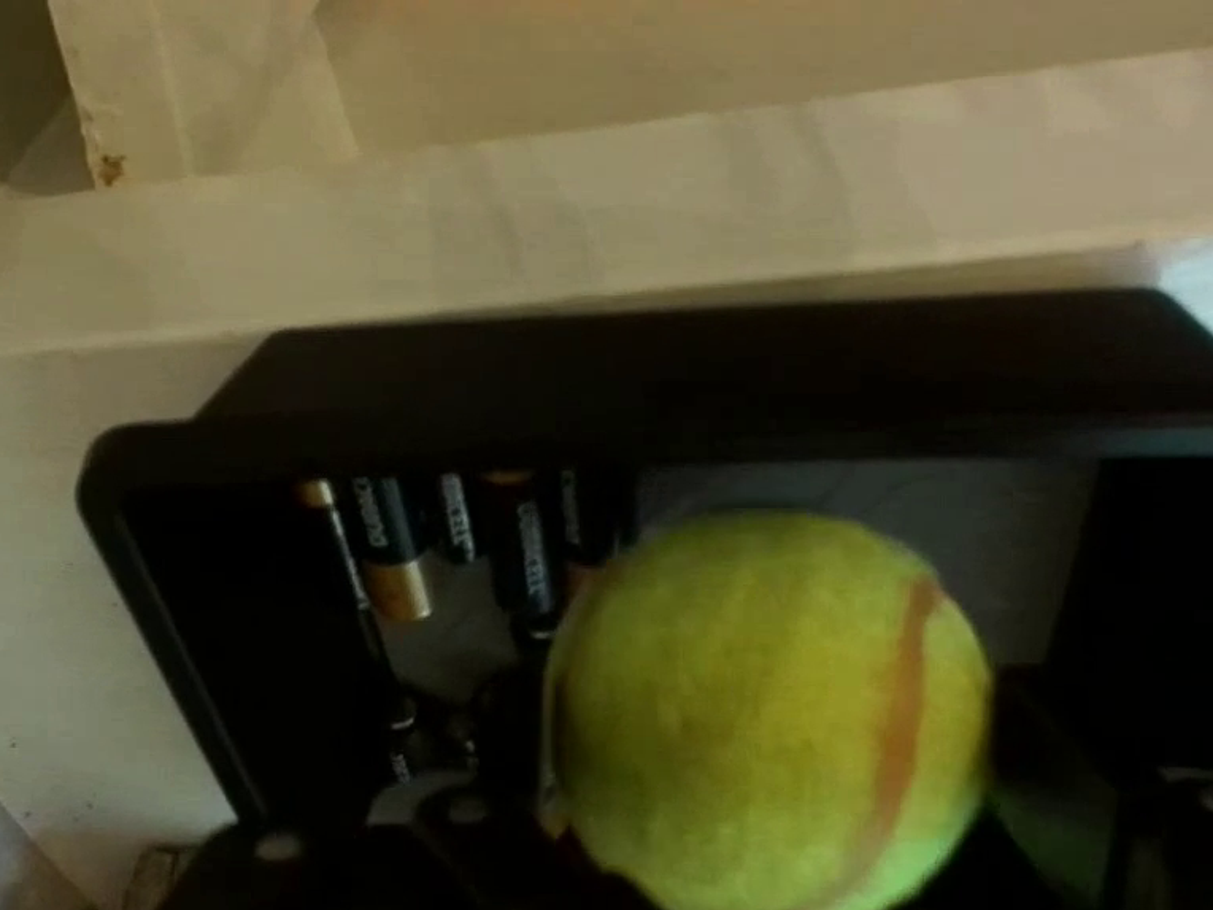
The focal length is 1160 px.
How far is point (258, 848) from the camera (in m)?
0.112
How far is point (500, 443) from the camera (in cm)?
14.6
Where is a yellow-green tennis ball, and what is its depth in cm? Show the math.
Pixel: (770, 680)
Edge pixels: (547, 714), (984, 739)
Apparent size = √((984 - 547)² + (739 - 714)²) = 438 px
Actual size ≈ 5.9 cm
Depth = focal length × actual size / apparent size = 1160 × 5.9 / 438 = 15.6 cm
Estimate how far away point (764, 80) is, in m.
0.491
